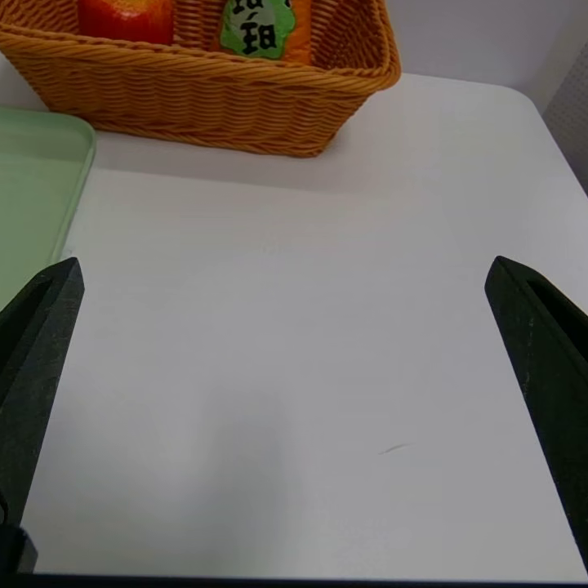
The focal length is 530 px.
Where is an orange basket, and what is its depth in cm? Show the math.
Position in the image: (180, 92)
Edge pixels: (25, 78), (398, 78)
Size in pixels = 398 − 25 = 373 px
Actual size ≈ 26.0 cm
Distance = focal length × actual size / size in pixels = 530 × 26.0 / 373 = 36.9 cm
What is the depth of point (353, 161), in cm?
43.9
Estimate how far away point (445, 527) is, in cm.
25.1
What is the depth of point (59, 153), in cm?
39.4
